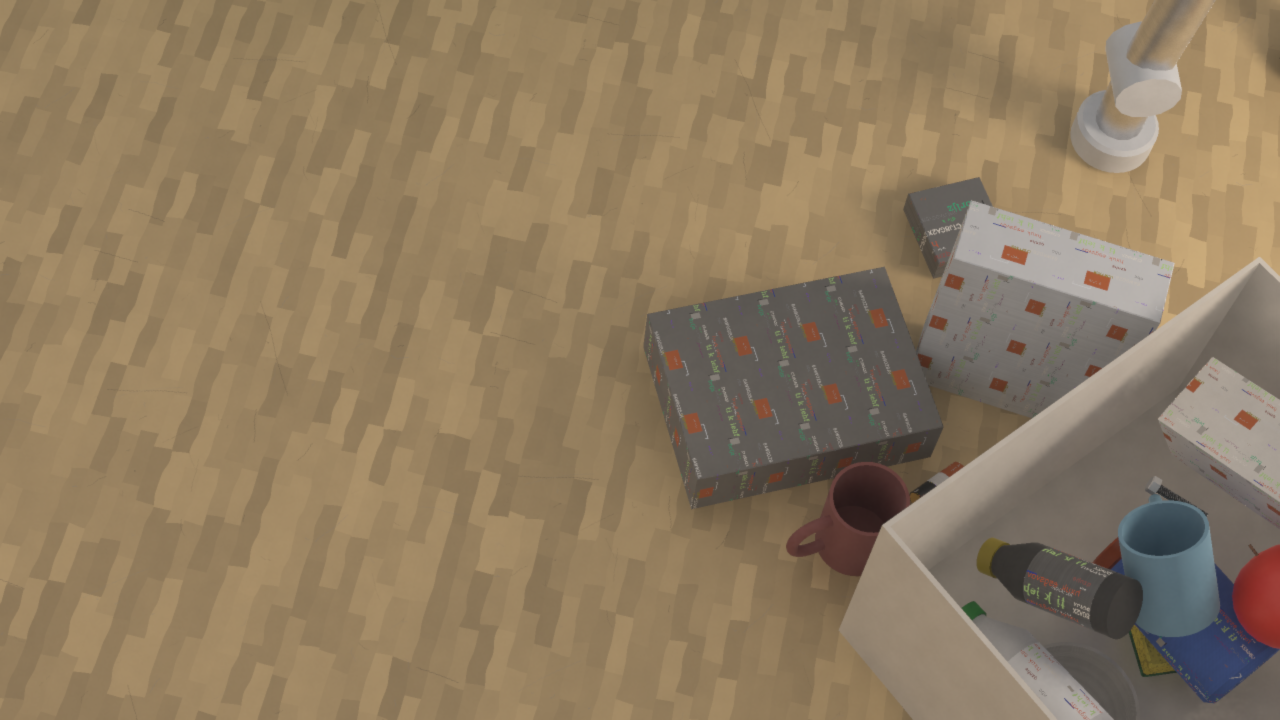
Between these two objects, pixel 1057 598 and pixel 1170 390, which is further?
pixel 1170 390

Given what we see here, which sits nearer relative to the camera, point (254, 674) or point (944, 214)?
point (254, 674)

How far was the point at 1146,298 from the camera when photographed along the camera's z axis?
1556mm

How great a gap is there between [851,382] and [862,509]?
110 mm

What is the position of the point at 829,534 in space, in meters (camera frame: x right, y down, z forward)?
(0.157, 0.144, 1.617)

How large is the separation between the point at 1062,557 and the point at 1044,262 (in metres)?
0.238

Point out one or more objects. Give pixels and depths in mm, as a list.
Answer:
- bottle [1064, 585]: 1487 mm

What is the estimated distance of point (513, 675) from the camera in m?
1.596

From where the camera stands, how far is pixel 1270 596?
1.481m

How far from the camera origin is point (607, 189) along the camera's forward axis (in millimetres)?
1825

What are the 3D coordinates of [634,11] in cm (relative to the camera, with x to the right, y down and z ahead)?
(-0.5, -34.3, 192.5)

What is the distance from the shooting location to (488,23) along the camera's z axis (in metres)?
1.908

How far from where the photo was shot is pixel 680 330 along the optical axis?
1.687m

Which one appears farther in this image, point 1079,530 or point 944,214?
point 944,214

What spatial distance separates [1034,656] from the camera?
1.536 meters

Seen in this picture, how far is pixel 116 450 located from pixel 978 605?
2.416 feet

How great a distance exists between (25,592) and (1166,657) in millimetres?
929

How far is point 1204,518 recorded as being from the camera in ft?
4.862
